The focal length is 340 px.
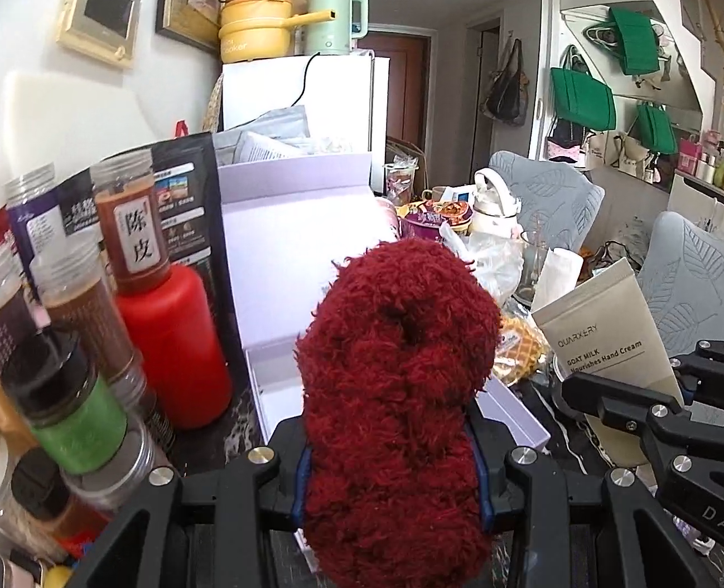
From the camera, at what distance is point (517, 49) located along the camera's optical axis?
5.545 feet

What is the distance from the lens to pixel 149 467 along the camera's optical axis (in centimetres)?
18.1

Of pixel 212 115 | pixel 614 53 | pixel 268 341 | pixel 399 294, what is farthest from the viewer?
pixel 614 53

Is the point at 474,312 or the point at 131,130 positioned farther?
the point at 131,130

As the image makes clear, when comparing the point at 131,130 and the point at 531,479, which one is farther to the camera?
the point at 131,130

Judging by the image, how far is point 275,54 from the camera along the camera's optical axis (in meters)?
0.82

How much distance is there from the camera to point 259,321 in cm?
36.2

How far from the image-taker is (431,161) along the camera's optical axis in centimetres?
364.8

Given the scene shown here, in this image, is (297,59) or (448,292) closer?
(448,292)

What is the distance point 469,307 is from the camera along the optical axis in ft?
0.29

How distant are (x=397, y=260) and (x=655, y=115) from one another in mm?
2632

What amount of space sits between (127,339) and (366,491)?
0.24 metres

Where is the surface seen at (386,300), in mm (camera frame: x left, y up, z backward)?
(-6, -2, -89)

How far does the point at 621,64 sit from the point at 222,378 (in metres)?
2.60

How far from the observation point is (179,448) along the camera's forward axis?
29.2 centimetres

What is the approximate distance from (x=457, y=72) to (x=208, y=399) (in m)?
3.49

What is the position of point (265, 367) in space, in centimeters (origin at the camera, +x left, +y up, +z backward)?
(10.6, -7.9, -35.8)

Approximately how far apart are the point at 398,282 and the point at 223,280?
1.215 ft

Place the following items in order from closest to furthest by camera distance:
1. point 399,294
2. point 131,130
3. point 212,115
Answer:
1. point 399,294
2. point 131,130
3. point 212,115

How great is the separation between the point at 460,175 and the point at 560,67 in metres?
1.77

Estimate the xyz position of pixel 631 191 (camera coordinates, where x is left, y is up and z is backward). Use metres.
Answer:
(-1.738, 0.690, -1.649)

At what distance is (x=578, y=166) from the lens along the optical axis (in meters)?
1.64

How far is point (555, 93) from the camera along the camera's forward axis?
4.710 ft
